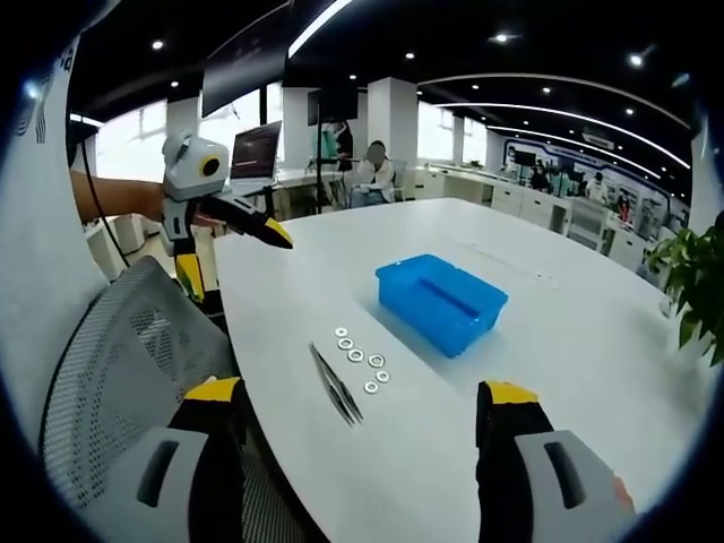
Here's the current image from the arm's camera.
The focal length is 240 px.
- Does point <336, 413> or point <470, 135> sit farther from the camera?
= point <470, 135>
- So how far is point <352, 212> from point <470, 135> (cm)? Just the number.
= 599.3
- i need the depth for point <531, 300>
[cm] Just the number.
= 36.9
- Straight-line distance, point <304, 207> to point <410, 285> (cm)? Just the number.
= 250.8
